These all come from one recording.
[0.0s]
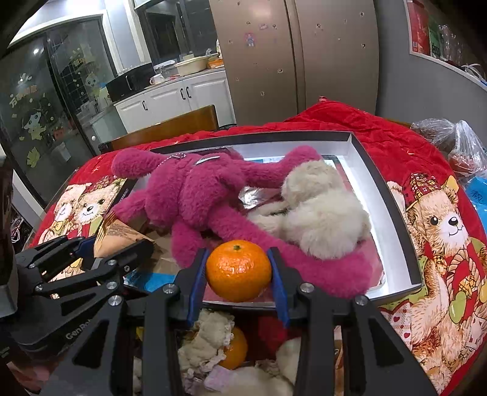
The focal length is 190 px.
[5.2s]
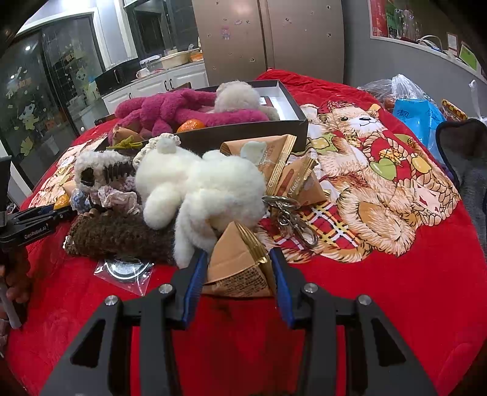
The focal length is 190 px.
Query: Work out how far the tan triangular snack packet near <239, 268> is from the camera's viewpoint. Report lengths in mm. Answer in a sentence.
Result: The distance between the lens and the tan triangular snack packet near <239, 268> is 94 millimeters.
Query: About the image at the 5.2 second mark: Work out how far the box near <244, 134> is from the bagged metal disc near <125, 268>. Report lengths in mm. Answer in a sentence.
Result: The actual distance between the box near <244, 134> and the bagged metal disc near <125, 268> is close to 175 millimeters.
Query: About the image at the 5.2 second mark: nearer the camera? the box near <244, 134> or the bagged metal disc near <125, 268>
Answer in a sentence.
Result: The nearer to the camera, of the box near <244, 134> and the bagged metal disc near <125, 268>, is the bagged metal disc.
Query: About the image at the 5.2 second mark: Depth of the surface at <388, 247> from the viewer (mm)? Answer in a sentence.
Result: The distance between the lens and the surface at <388, 247> is 110 millimeters.
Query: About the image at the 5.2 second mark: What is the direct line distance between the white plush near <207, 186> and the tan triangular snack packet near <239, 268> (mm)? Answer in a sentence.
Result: The real-world distance between the white plush near <207, 186> and the tan triangular snack packet near <239, 268> is approximately 48 millimeters.
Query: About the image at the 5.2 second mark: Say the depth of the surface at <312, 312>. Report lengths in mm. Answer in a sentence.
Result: The surface at <312, 312> lies at roughly 61 millimeters from the camera.
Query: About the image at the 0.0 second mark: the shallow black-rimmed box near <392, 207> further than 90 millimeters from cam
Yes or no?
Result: yes
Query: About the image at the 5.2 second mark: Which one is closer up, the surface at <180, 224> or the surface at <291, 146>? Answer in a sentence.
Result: Of the surface at <180, 224> and the surface at <291, 146>, the one in front from the camera's view is the surface at <180, 224>.
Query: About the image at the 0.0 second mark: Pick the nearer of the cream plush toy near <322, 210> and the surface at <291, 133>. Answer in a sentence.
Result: Of the surface at <291, 133> and the cream plush toy near <322, 210>, the one nearer the lens is the cream plush toy near <322, 210>.
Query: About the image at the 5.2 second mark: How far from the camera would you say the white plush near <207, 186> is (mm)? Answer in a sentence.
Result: The white plush near <207, 186> has a depth from the camera of 103 millimeters.
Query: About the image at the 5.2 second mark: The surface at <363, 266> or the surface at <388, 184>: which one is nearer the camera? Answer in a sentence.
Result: Looking at the surface at <363, 266> and the surface at <388, 184>, the camera sits closer to the surface at <363, 266>.
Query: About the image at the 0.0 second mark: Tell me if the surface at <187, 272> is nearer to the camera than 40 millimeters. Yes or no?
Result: no
